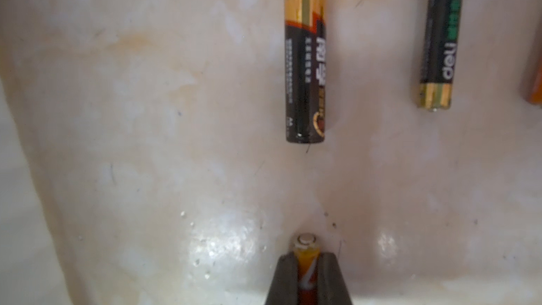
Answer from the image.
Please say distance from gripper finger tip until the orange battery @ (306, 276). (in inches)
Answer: 0.3 in
